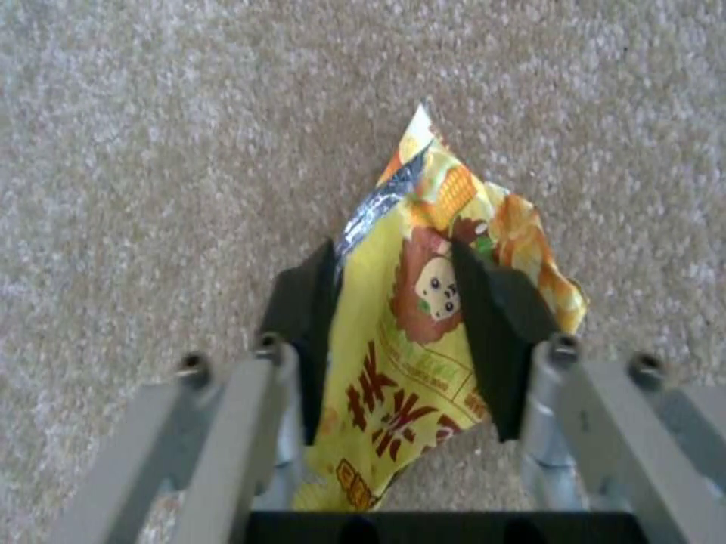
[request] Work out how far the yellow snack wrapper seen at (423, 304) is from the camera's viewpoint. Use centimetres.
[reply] 12.8 cm from the camera.
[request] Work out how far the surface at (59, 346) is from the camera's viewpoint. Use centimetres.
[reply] 16.5 cm from the camera.
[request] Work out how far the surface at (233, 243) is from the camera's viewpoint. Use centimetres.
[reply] 15.7 cm from the camera.
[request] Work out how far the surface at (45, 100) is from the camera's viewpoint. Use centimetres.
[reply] 17.8 cm from the camera.
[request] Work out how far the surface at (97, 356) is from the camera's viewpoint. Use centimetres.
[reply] 16.2 cm from the camera.
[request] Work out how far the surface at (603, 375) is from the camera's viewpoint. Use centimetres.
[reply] 6.9 cm from the camera.
